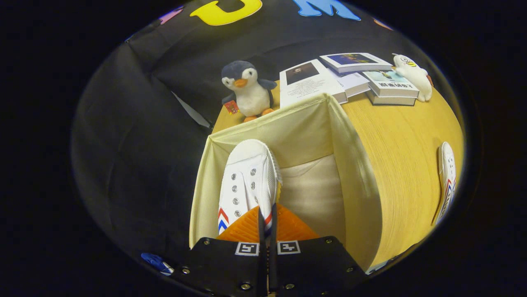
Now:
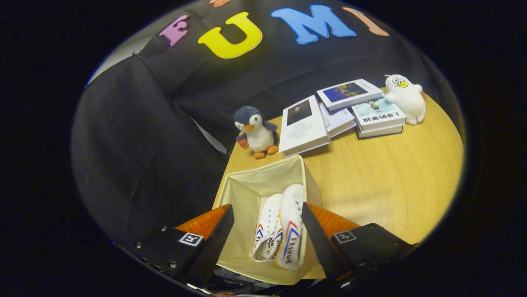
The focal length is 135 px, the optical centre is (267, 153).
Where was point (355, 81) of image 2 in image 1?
[361, 53]
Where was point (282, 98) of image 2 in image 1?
[276, 64]
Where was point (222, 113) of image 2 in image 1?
[206, 81]
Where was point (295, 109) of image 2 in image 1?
[296, 70]
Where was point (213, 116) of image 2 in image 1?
[194, 87]
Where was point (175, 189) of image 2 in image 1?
[155, 173]
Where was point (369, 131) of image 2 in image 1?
[386, 97]
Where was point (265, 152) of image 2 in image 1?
[259, 115]
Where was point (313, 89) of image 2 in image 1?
[311, 57]
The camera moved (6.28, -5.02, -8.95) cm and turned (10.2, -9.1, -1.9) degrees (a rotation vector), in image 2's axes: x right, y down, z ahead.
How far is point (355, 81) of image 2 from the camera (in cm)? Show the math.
In image 1: (361, 53)
Lens distortion: too large to triangulate
Depth ≈ 36.3 cm
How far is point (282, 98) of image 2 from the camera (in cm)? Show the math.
In image 1: (276, 64)
Lens distortion: too large to triangulate
Depth ≈ 65.5 cm
